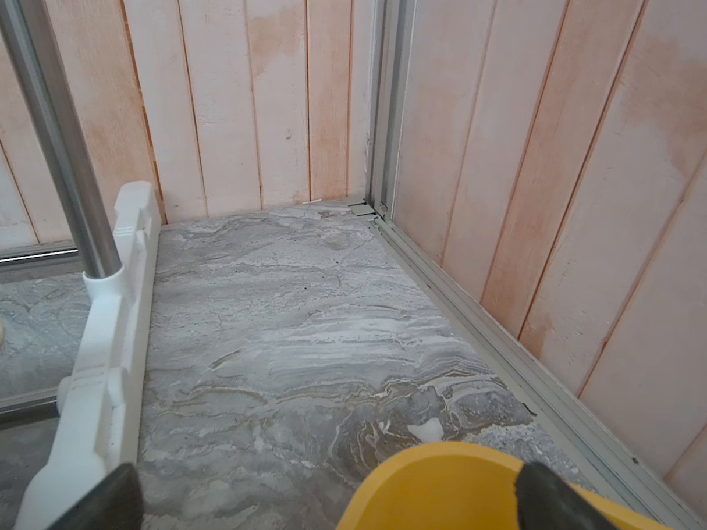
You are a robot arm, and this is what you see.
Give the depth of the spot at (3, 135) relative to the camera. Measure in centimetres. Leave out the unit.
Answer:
37.5
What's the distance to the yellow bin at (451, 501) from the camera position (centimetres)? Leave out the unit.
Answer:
16.9
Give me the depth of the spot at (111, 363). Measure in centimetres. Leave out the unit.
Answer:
21.8
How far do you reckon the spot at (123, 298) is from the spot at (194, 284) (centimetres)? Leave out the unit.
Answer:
9.2
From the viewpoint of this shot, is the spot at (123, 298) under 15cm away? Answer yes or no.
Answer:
no
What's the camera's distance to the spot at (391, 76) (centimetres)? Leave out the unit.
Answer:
46.9
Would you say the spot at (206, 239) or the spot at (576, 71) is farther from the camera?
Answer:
spot at (206, 239)
